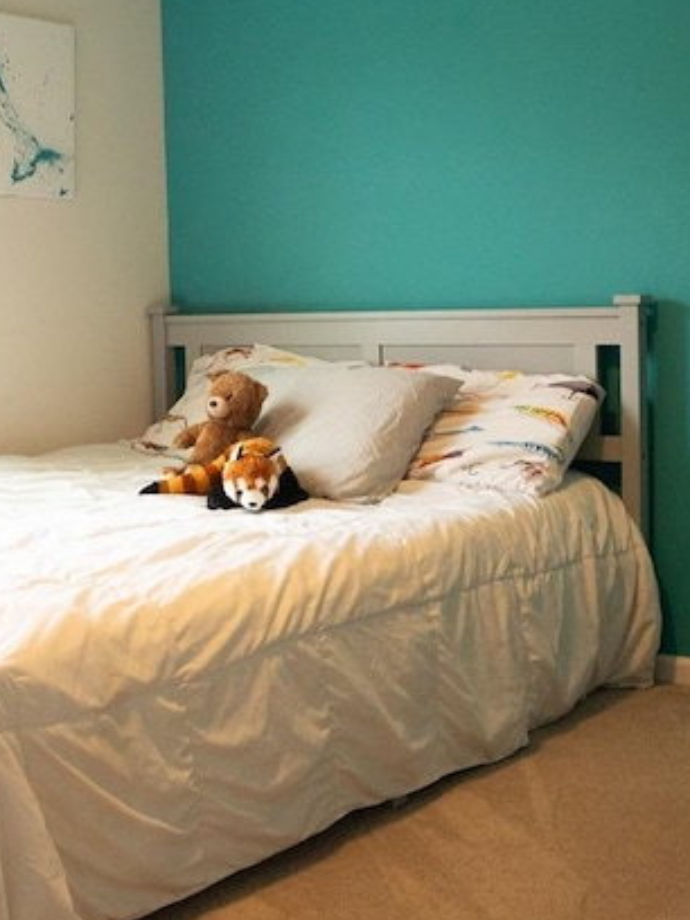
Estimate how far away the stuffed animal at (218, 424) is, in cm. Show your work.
Edges: (250, 374), (194, 464)
True size ≈ 28.2 cm
Apparent size = √((250 − 194)² + (464 − 374)²) = 106 px
Focal length ≈ 1430 px
Distance from the camera = focal length × true size / apparent size = 1430 × 28.2 / 106 = 380.4 cm
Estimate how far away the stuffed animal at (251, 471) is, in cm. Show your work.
Edges: (207, 494), (308, 494)
True size ≈ 24.0 cm
Apparent size = 308 − 207 = 101 px
Distance from the camera = focal length × true size / apparent size = 1430 × 24.0 / 101 = 339.8 cm
